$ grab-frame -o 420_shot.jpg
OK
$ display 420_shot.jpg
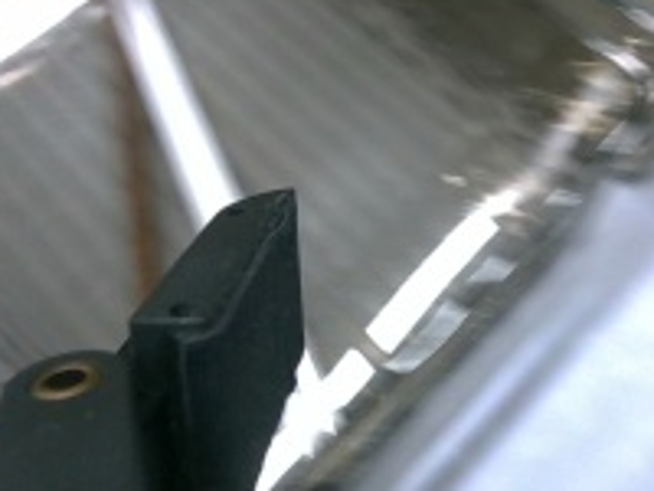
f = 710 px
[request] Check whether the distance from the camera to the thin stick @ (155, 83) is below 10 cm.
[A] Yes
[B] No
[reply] B
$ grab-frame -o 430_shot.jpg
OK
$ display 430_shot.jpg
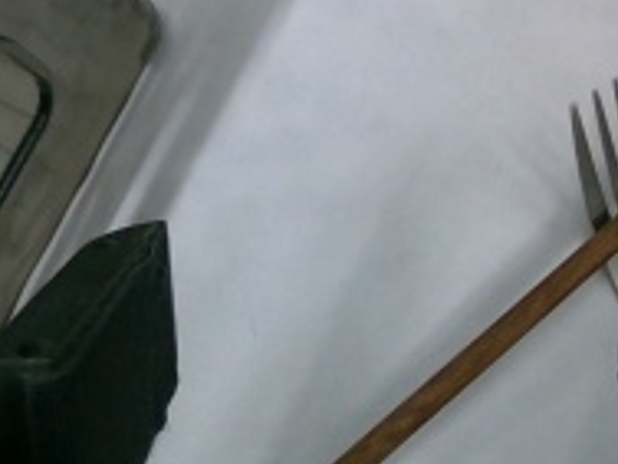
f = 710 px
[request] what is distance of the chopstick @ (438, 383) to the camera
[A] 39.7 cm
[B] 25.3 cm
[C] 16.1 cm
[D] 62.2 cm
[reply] C
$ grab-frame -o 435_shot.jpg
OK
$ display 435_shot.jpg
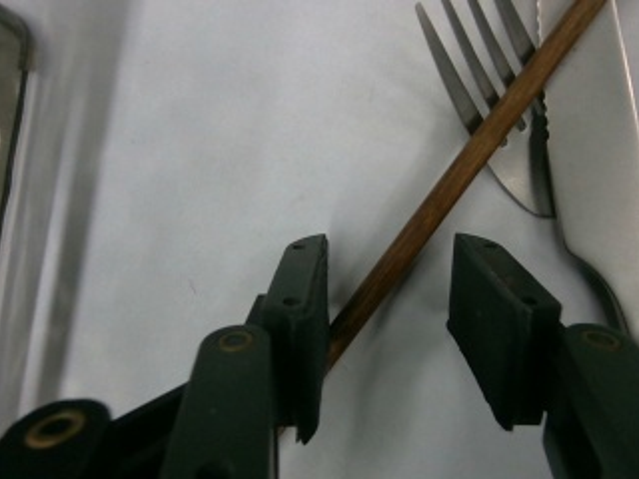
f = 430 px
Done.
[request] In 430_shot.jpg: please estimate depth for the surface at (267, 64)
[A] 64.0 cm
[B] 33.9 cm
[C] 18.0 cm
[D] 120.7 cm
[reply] C
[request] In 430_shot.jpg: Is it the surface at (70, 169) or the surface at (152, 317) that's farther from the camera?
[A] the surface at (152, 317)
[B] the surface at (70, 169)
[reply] B
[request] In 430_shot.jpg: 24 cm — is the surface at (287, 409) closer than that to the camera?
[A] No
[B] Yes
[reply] B
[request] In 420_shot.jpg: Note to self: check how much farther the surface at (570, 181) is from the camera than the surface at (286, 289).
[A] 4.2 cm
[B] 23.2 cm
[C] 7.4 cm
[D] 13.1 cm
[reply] D
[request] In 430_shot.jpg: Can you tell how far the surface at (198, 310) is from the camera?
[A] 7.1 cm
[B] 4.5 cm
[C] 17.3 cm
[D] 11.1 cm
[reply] C
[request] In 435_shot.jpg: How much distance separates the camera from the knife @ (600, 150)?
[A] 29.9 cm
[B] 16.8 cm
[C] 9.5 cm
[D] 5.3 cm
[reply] C
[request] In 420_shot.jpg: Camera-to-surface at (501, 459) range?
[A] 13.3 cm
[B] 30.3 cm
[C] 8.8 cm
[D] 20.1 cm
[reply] D
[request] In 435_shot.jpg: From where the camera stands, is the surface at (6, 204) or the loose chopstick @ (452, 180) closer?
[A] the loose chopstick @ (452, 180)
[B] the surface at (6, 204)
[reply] A
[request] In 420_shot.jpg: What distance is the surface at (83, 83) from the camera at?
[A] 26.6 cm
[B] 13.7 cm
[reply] A
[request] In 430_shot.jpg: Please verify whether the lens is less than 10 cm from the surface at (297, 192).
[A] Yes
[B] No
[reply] B
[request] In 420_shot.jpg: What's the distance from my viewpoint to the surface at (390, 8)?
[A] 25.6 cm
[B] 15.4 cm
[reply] A
